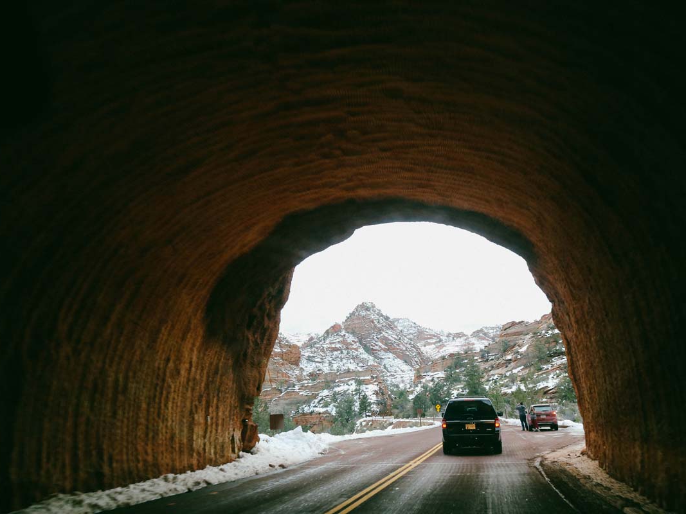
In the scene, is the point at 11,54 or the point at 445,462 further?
the point at 445,462

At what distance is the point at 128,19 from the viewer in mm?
5138

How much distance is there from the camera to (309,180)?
10.3m

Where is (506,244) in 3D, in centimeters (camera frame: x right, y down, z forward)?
(429, -33, 1346)

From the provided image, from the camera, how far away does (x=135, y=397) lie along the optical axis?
10.4m

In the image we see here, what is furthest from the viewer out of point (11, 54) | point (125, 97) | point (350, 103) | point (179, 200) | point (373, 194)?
point (373, 194)

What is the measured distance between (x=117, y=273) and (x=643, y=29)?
8.41 metres

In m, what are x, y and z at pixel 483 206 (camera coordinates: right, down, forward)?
(3.14, -1.13, 11.48)

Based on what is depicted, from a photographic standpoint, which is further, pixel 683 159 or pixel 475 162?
pixel 475 162

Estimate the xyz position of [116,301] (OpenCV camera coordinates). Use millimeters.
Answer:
(-4084, 804, 9413)

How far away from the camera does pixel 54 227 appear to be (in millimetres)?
7388

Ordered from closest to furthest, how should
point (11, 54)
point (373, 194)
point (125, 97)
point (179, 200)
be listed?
point (11, 54)
point (125, 97)
point (179, 200)
point (373, 194)

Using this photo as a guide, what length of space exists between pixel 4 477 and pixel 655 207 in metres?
9.43

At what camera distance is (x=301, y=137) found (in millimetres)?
8465

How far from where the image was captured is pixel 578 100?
5.99 m

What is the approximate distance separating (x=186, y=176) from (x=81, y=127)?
2223mm

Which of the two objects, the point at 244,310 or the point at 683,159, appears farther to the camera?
the point at 244,310

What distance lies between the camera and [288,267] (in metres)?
15.2

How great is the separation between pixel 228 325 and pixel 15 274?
708 centimetres

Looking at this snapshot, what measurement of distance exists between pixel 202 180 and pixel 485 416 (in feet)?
38.3

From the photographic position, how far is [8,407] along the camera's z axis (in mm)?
7576

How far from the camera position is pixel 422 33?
5.72m

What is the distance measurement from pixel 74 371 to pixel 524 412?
2800cm
